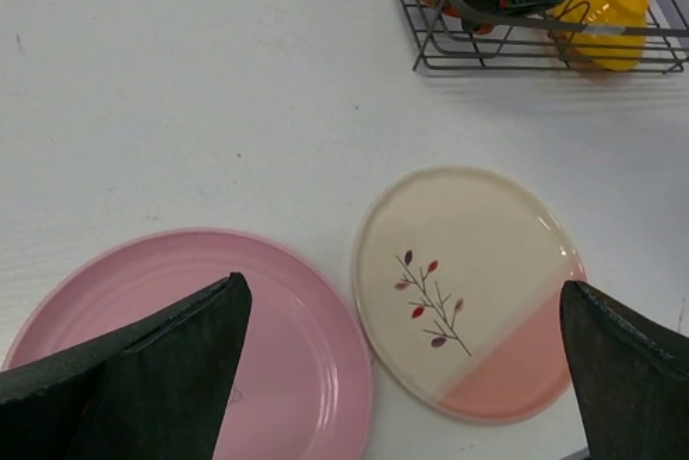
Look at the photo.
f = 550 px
In the frame, are the gripper jaws left or right of the pink plate seen at (296, 417)?
A) right
B) left
Answer:
A
Horizontally, is the gripper on the left of the cream plate seen at (464, 262)?
A) No
B) Yes
Answer:
B
Judging by the image, which way, down or up, should the pink plate seen at (296, 417) go to reach the cream plate seen at (464, 262)?
A) up
B) down
Answer:
A
